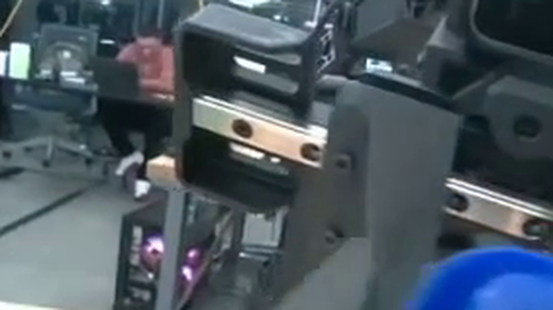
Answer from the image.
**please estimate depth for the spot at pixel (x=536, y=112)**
roughly 0.145 metres

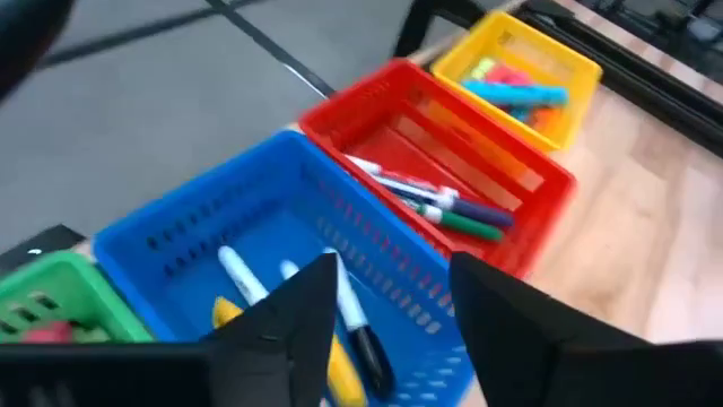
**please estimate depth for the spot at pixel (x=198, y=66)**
roughly 1.494 metres

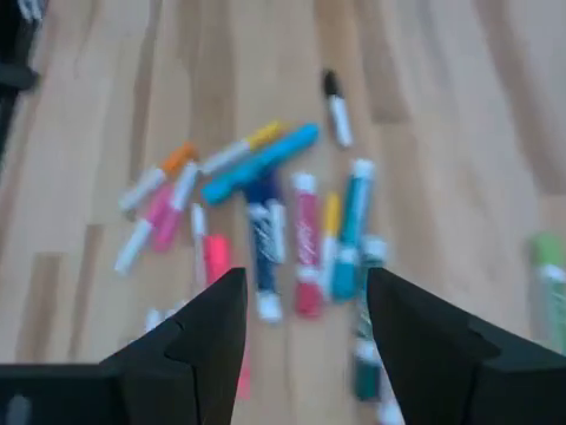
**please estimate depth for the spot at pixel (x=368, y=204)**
roughly 0.337 metres

